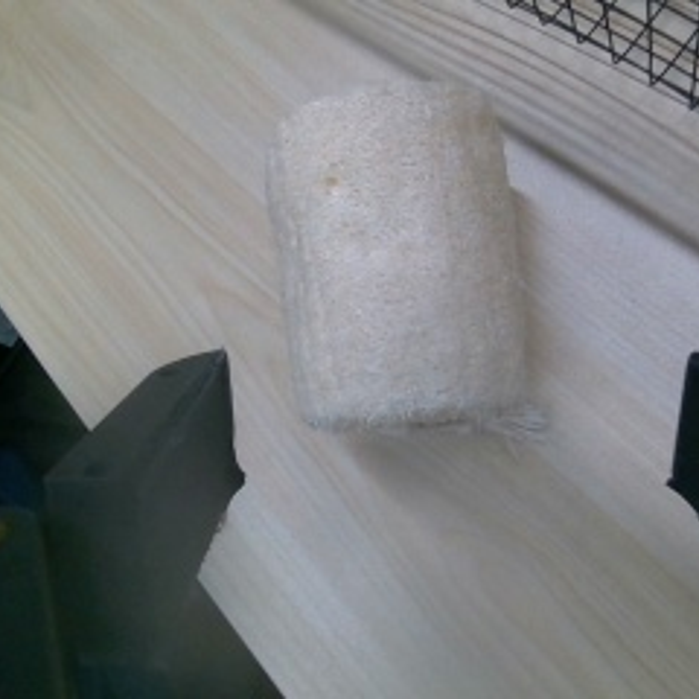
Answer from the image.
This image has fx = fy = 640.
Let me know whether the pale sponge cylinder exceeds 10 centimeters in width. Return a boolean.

false

